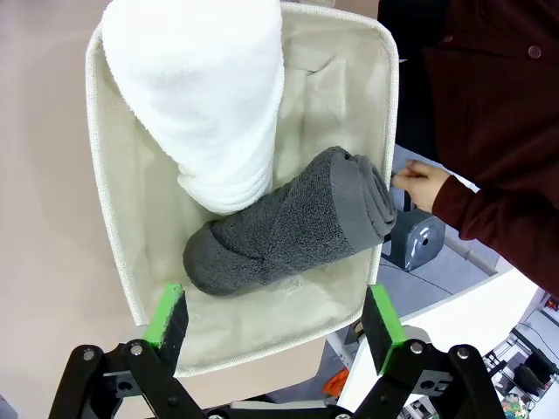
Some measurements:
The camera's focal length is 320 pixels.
Prompt: What's the distance from my viewpoint to the point at [339, 189]?
[A] 8.7 inches
[B] 4.2 inches
[C] 3.0 inches
[D] 6.1 inches
Response: A

Prompt: Can you tell if the point at [527, 297] is closer to the camera than the point at [179, 228]?
[A] Yes
[B] No
Response: B

Prompt: From this vantage point, how far off is the point at [198, 44]?
[A] 34.5 inches
[B] 9.1 inches
[C] 17.7 inches
[D] 4.6 inches
Response: D

Prompt: Estimate how far from the lens the point at [46, 352] is.
[A] 6.2 inches
[B] 12.4 inches
Response: B

Prompt: Give me the direct distance from the point at [527, 297] to the point at [339, 189].
[A] 56.1 inches
[B] 198.1 inches
[C] 105.4 inches
Response: A

Prompt: The point at [454, 287] farther than the point at [418, 217] by?
[A] 28.9 inches
[B] 89.7 inches
[C] 158.0 inches
[D] 50.9 inches
Response: A

